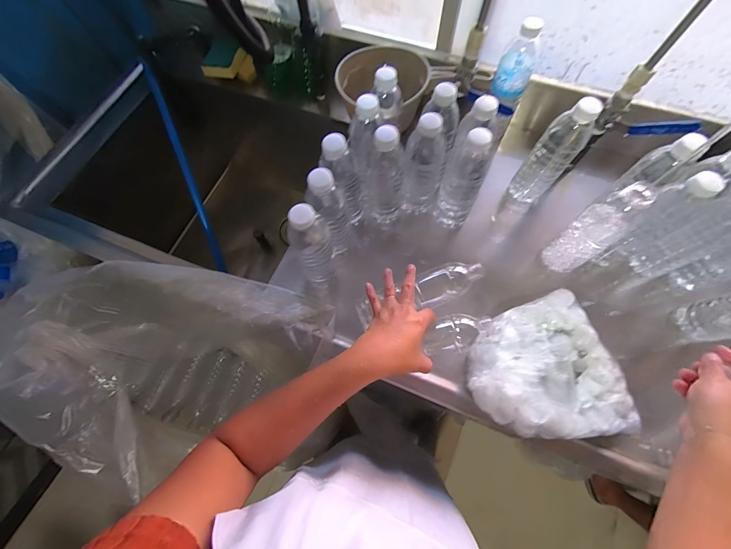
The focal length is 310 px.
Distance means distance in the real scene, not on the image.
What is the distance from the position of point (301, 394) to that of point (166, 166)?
885 mm

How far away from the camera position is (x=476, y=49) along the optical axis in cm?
51.2

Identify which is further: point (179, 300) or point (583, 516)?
point (583, 516)

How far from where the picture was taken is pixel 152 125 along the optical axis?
853mm

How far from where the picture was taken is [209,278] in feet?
1.861

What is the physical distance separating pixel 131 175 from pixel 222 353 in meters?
0.543

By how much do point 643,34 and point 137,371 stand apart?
4.078 feet

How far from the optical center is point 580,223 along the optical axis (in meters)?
0.456

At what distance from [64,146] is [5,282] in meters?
0.417

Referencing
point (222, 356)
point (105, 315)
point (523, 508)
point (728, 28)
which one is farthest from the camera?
point (523, 508)

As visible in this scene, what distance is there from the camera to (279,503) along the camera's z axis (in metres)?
0.276

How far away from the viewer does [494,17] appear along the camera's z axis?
2.064 ft

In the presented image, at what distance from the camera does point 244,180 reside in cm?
117.3

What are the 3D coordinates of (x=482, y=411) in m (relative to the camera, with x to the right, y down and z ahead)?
(0.177, 0.208, 0.471)

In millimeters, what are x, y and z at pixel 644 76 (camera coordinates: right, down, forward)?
(411, -291, 458)

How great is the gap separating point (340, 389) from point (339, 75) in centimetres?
58.1

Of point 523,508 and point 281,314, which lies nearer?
point 281,314

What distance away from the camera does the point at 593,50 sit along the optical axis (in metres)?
0.596

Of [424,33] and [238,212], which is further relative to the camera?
[238,212]

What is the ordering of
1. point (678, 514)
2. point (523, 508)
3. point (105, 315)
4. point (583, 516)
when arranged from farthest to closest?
point (523, 508), point (583, 516), point (105, 315), point (678, 514)

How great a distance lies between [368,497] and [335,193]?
385 millimetres

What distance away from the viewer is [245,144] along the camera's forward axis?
110.9 centimetres

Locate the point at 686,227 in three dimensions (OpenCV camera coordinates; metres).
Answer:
(0.447, -0.066, 0.433)
